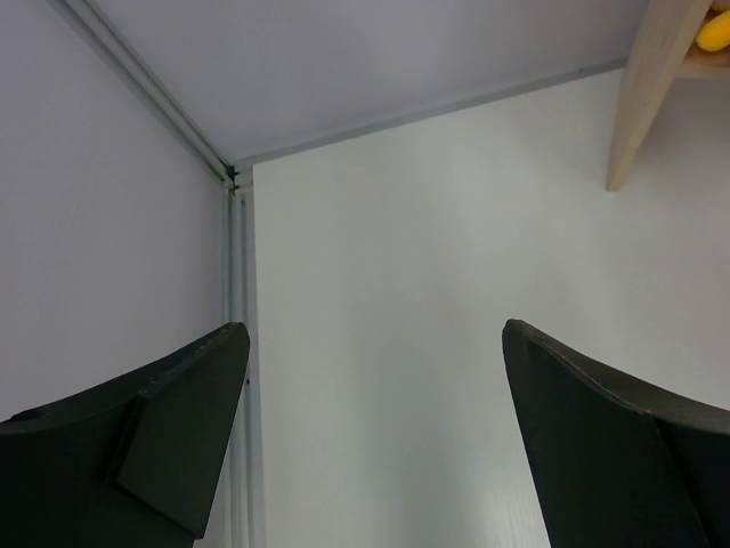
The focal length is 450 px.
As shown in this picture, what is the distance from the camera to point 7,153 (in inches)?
15.62

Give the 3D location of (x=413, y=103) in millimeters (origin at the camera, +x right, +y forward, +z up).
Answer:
(69, 722, 278)

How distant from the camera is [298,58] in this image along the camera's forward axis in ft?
2.043

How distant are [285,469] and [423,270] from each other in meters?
0.316

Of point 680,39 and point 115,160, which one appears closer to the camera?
point 680,39

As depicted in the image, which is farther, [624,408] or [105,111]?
[105,111]

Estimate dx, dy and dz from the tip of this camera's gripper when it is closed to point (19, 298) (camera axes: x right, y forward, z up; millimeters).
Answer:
(-303, 230, -1)

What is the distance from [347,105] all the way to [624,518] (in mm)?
711

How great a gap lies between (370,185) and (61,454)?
654 mm

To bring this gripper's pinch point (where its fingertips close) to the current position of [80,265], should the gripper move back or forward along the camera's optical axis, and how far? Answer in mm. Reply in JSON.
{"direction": "forward", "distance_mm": 301}

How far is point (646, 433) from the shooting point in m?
0.069

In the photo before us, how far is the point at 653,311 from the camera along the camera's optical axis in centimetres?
53.1

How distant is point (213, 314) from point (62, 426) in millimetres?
649

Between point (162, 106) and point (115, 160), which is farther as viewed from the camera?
point (162, 106)

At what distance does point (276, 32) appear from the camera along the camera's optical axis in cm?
58.3

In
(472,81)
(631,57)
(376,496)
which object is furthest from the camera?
(472,81)

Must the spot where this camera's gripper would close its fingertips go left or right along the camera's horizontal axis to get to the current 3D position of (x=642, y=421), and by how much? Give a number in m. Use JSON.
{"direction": "right", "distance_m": 0.042}

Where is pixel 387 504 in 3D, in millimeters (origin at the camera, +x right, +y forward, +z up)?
(19, 516, -267)

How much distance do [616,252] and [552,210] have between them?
0.323ft

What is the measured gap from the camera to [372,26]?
0.594 metres

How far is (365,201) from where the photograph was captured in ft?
2.245

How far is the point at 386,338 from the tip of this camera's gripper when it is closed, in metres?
0.450

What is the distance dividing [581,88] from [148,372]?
2.463ft

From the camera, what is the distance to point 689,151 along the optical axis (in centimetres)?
59.9

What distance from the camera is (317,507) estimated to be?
0.533 meters

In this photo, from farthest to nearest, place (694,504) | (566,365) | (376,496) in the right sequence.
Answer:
(376,496) > (566,365) > (694,504)

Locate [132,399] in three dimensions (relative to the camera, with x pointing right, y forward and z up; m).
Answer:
(-0.044, 0.082, -0.023)
